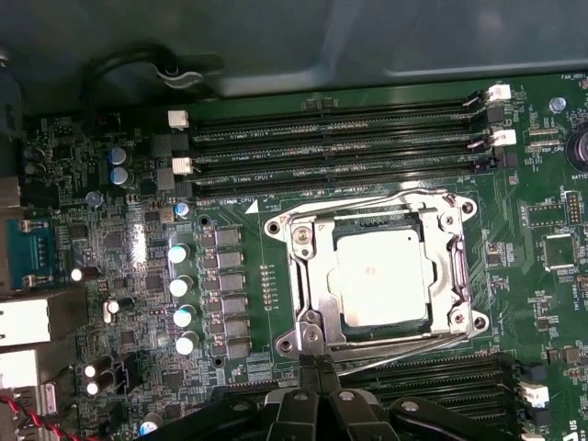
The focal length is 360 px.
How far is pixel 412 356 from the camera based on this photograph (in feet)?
0.564

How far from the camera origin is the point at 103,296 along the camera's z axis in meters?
0.168

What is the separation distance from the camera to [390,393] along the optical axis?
0.169 m

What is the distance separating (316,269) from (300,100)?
0.080 metres

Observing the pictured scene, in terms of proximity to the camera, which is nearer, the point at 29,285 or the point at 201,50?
the point at 201,50

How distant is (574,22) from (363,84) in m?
0.084

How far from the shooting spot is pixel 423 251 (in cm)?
16.8

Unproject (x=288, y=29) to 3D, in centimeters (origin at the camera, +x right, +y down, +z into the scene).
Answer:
(-0.2, -7.0, 13.0)

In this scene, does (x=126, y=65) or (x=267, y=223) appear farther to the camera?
(x=267, y=223)

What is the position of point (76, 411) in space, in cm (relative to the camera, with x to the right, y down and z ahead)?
(-10.0, 8.6, 16.5)

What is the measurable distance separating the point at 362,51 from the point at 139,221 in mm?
124

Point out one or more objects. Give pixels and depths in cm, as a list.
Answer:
- cpu cover (313, 276): 16.6 cm

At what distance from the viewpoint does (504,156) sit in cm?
15.8

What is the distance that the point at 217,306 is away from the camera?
16.9 centimetres

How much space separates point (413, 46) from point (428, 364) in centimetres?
14.2

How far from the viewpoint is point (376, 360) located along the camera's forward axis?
0.562 ft

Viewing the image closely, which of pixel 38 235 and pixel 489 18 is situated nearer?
pixel 489 18

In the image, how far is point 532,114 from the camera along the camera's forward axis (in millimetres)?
179
